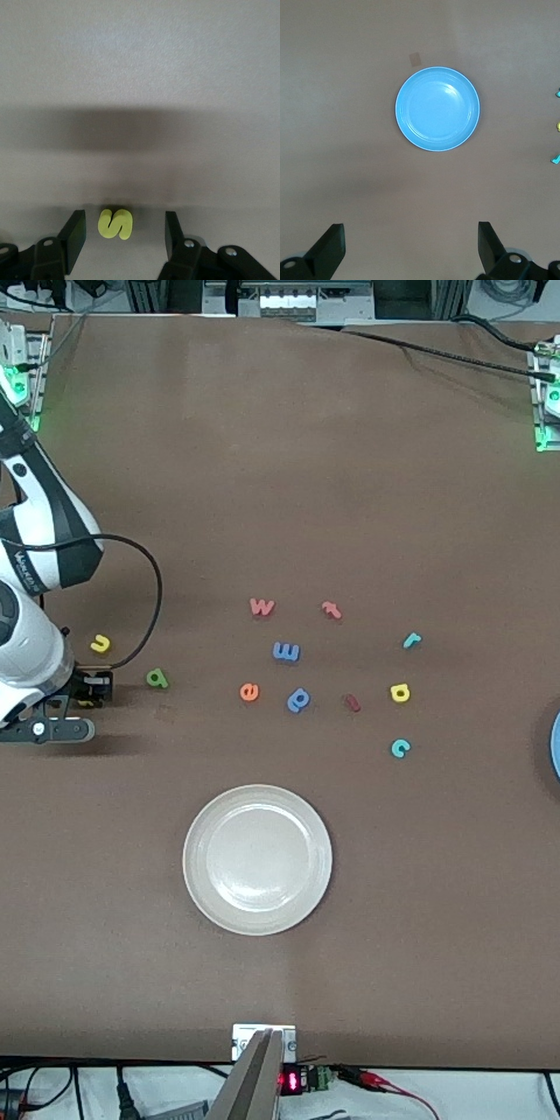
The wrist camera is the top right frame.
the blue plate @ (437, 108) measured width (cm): 20
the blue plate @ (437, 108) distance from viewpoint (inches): 22
